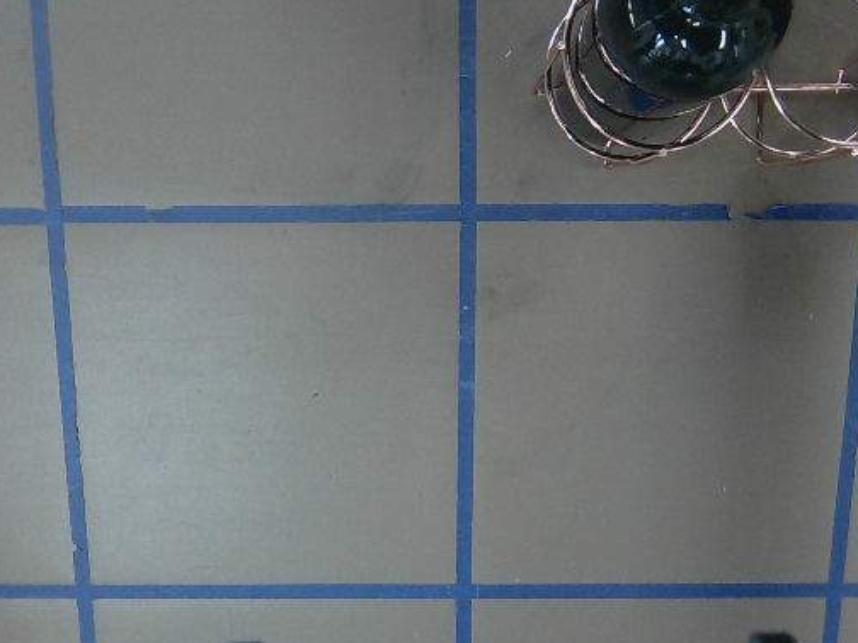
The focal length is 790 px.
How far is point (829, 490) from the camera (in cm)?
49.4
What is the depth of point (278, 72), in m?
0.449
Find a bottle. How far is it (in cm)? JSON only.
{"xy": [686, 24], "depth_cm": 27.6}
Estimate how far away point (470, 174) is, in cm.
45.9
